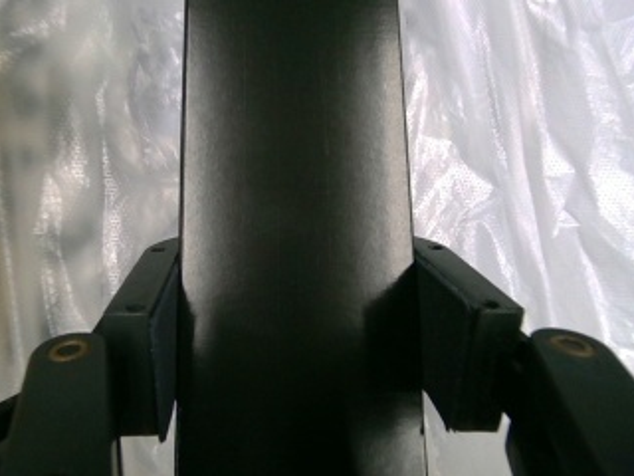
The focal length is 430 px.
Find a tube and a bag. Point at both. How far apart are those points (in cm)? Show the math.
Tube: at (294, 199), depth ≈ 8.5 cm
Bag: at (531, 149), depth ≈ 14.9 cm
Gap across the image ≈ 9.1 cm
Depth gap = 14.9 - 8.5 = 6.4 cm
Straight-line distance = √(gap across the image² + depth gap²) = √(9.1² + 6.4²) = 11.1 cm
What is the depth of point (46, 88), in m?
0.14
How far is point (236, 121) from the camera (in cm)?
8.8
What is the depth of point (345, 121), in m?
0.09
